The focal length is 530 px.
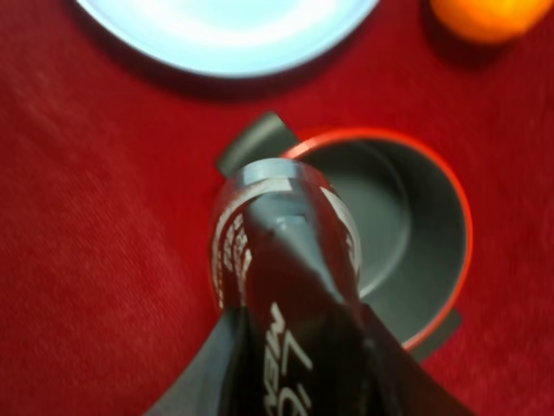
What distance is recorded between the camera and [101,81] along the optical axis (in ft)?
1.019

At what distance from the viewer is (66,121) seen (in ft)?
1.022

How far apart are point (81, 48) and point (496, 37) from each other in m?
0.245

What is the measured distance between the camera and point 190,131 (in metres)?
0.329

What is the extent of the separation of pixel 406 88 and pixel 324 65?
0.060 meters

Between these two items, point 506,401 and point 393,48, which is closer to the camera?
point 393,48

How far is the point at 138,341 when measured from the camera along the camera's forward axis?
1.164 feet

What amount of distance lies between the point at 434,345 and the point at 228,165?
0.585 feet

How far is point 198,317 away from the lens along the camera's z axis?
360 mm

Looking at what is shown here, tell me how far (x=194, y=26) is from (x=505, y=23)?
0.592 feet

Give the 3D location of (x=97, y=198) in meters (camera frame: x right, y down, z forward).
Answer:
(-0.112, -0.006, 0.326)

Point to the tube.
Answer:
[286, 260]

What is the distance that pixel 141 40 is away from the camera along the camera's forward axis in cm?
28.5

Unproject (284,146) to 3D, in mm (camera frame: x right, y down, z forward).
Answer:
(3, -34, 280)

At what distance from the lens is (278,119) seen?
279mm

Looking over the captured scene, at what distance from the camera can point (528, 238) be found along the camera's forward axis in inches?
15.98

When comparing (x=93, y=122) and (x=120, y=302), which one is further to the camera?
(x=120, y=302)

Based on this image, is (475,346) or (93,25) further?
(475,346)
